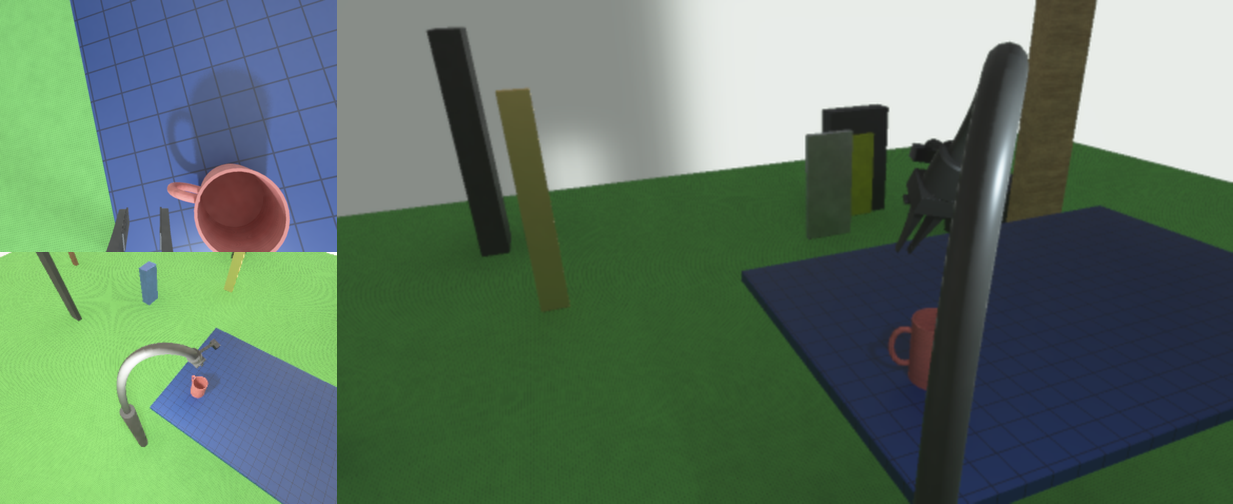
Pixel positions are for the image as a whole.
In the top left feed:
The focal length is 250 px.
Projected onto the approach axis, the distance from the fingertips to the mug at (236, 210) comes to 15.9 centimetres.
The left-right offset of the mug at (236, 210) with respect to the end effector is 10.8 centimetres to the right.
